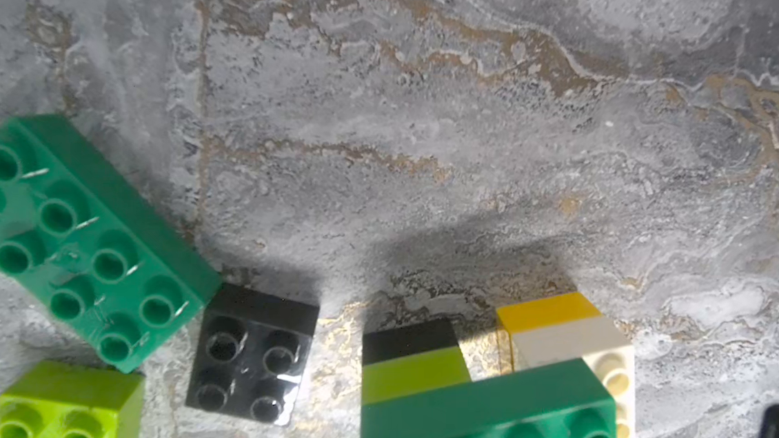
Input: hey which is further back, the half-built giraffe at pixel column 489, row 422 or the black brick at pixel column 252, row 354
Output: The black brick lies farther out.
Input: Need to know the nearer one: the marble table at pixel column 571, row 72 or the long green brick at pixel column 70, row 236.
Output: The long green brick, by the look of it.
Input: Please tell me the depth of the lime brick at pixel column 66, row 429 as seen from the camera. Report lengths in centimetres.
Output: Maybe 13.6 centimetres.
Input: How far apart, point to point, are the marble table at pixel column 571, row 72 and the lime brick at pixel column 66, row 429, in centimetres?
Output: They're about 18.2 centimetres apart.
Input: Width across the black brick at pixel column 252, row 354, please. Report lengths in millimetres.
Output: I'd estimate 31 millimetres.
